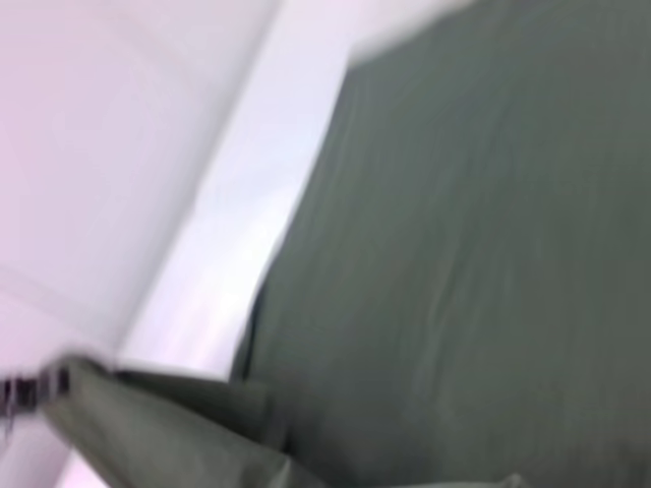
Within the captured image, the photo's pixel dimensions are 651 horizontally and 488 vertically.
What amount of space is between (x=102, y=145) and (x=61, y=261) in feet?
0.51

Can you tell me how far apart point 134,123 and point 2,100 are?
0.15 metres

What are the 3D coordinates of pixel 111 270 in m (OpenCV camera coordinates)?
(-0.289, 0.033, 0.812)

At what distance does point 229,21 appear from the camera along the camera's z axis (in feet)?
2.91

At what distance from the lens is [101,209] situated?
0.80 metres

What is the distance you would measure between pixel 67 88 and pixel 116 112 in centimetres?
6.3

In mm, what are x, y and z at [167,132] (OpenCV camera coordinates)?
(-225, -154, 844)

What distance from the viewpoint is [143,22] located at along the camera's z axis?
813 millimetres

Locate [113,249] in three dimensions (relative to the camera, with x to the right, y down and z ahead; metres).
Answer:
(-0.286, 0.005, 0.811)

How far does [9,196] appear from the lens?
735 mm

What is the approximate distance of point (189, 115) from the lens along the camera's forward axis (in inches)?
33.92

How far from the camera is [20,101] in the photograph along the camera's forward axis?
73.5 cm

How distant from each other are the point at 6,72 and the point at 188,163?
9.55 inches

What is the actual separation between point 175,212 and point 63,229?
14.4 centimetres

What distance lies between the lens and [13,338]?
75.4 cm

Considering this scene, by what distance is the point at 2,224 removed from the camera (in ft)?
2.40

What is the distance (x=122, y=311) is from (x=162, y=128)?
0.825 ft

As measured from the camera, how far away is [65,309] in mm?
784
